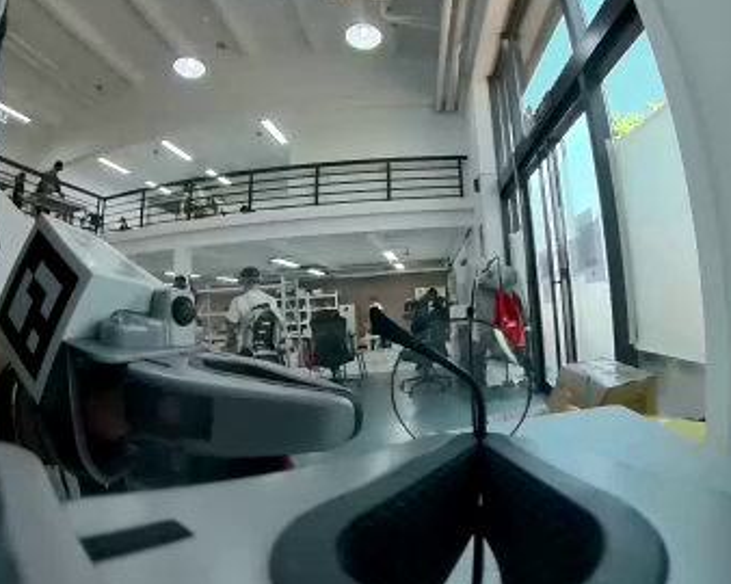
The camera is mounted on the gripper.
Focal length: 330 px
Work out how far pixel (217, 217) is from the camera's viewpoint. Report lengths in meters. Leave out the unit.
Answer: 5.87
Under 0.6 m from the camera, pixel (652, 156)?
Answer: nope
Can you estimate how far pixel (515, 42) is from pixel (541, 332)? Report lengths in meters. Leave out the unit.
Answer: 3.84
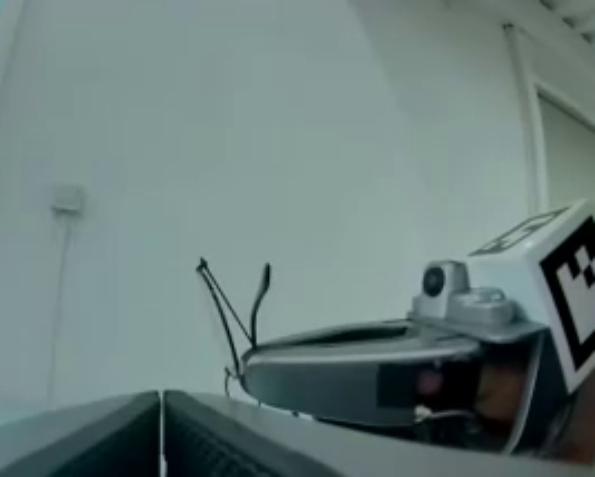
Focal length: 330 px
Work out how far pixel (386, 344) is from the camera's viewpoint. Report lengths in meters. Leave out the unit.
Answer: 0.17
Under 2 m from the camera, pixel (148, 63)?
Answer: yep
Can you estimate how far pixel (342, 14) is from pixel (386, 344)? Report lengths in meters. Leave out the unit.
Answer: 1.36
